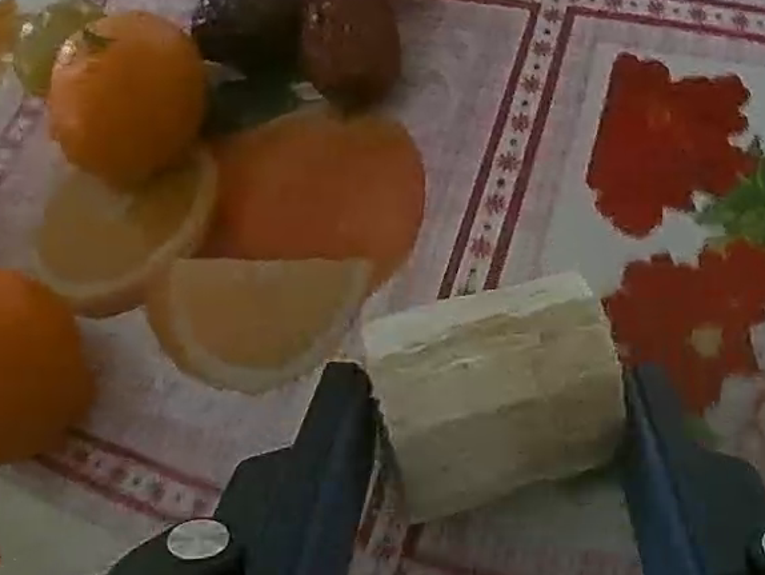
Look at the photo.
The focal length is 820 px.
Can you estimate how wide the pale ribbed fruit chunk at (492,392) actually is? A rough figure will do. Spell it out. three centimetres
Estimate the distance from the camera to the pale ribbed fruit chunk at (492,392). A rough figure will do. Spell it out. eleven centimetres
